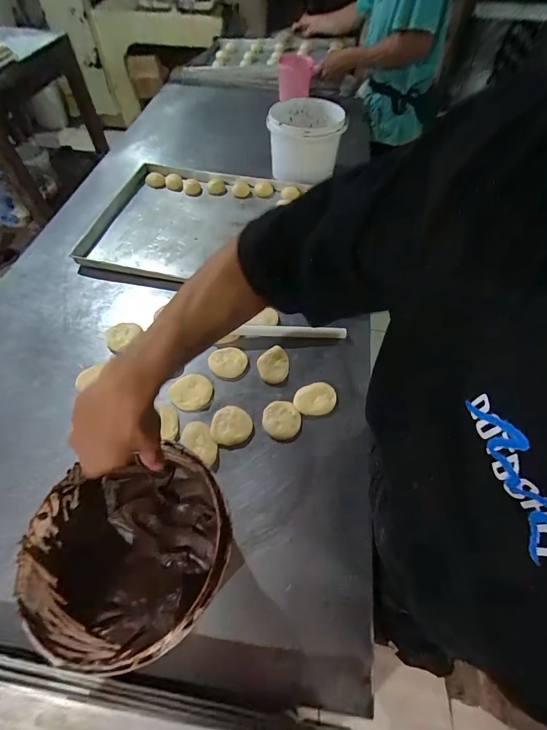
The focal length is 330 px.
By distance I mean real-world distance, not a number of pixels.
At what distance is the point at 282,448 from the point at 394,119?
51.25 inches

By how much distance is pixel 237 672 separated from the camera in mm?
429

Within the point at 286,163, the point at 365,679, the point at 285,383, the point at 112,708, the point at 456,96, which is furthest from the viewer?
the point at 456,96

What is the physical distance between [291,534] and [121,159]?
46.13 inches

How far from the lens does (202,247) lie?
0.88 m

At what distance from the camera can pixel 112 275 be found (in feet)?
2.71

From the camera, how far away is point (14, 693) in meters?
0.39

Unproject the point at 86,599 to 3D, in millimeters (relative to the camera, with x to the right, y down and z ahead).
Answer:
(-225, 282, 399)

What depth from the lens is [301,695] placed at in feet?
1.38

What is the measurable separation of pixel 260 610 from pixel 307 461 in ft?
0.73

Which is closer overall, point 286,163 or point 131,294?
point 131,294

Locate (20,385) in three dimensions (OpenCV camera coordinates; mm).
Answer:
(-506, 40, 665)

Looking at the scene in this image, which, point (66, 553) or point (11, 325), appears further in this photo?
point (11, 325)

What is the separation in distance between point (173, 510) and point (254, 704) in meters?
0.25

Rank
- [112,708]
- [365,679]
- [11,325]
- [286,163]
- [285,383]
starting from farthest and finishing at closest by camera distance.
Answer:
[286,163] > [11,325] > [285,383] > [365,679] > [112,708]

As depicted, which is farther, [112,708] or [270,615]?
[270,615]

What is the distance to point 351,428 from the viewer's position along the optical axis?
605 mm

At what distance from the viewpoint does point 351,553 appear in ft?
1.63

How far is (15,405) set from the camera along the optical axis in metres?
0.64

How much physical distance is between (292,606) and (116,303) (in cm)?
70.0

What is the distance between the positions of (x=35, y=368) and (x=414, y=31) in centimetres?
147.2

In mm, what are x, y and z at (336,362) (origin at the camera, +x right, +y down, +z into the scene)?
(132, -5, 692)

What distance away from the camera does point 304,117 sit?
1059 mm
